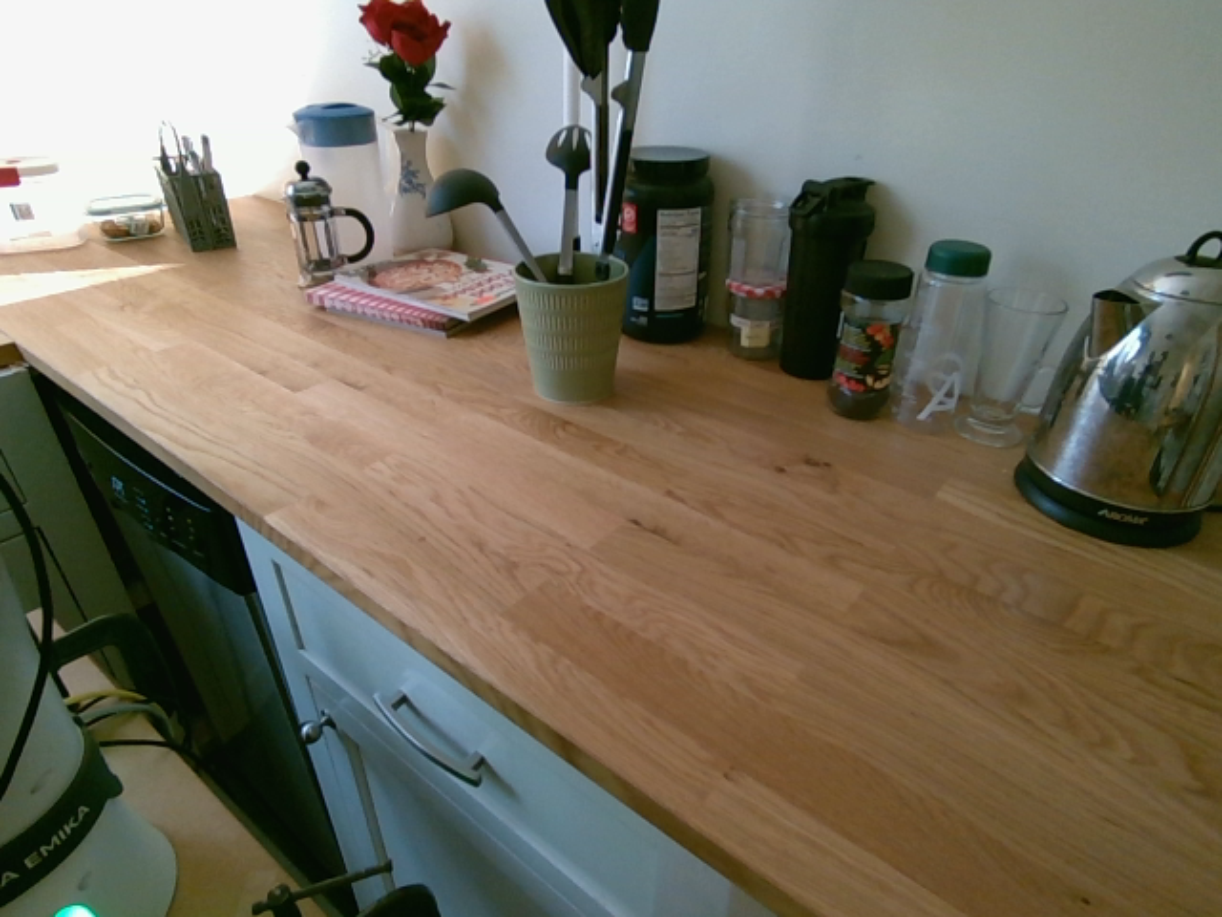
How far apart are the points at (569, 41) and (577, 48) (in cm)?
0.9
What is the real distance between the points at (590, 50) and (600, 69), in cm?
2.6
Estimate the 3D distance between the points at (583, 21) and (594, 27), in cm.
1.2
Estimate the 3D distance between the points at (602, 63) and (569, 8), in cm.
6.1
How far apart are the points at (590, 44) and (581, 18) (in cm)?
2.4
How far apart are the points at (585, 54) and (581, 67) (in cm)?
1.6
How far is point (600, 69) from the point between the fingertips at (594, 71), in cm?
1.0
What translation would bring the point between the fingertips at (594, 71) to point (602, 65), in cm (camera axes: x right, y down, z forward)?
0.7, -0.2, -0.7
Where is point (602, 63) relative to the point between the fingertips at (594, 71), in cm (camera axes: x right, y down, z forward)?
0.7, -0.3, -0.9
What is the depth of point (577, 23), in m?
0.673
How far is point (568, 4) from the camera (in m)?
0.662
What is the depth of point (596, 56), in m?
0.698
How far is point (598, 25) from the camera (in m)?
0.678
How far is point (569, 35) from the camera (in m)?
0.688
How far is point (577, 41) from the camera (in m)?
0.689
